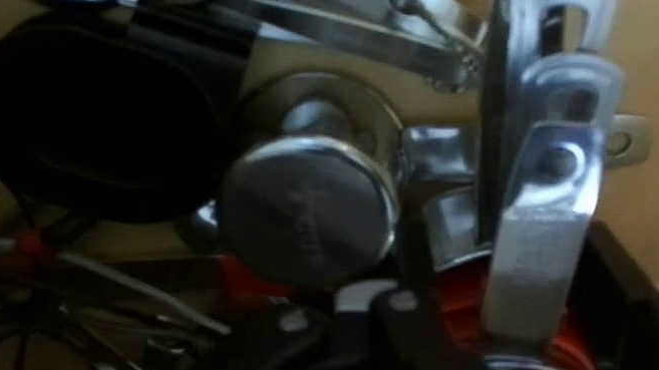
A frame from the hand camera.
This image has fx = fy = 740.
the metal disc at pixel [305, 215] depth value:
7 in.
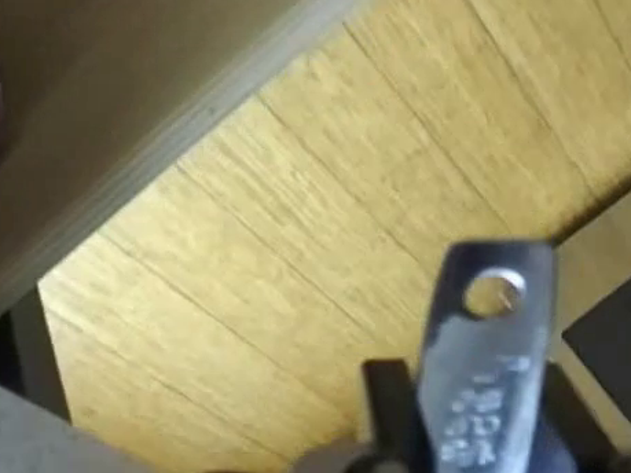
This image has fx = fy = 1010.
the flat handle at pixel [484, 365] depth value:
6 in.
